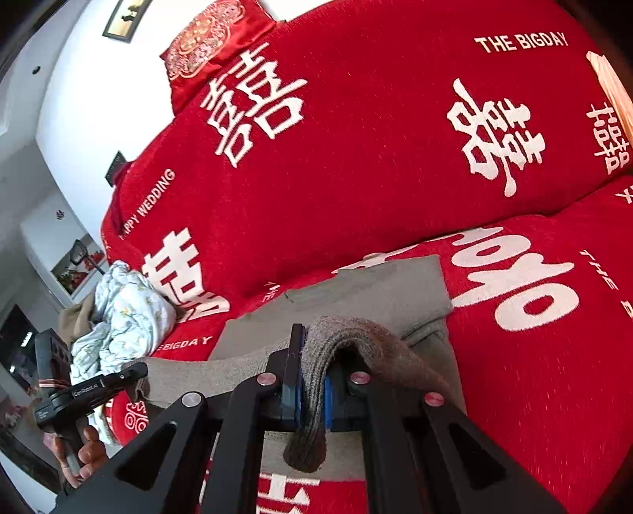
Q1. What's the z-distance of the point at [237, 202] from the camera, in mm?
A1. 482 mm, roughly.

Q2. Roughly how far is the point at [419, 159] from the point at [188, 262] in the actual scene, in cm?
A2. approx 62.0 cm

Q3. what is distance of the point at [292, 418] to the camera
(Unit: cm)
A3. Its depth is about 6.6 cm.

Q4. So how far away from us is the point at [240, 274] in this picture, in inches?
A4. I'd estimate 21.2 in.

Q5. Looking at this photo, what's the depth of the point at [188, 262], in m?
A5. It's about 0.633 m away.

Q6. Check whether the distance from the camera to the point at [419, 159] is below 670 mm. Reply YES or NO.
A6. YES

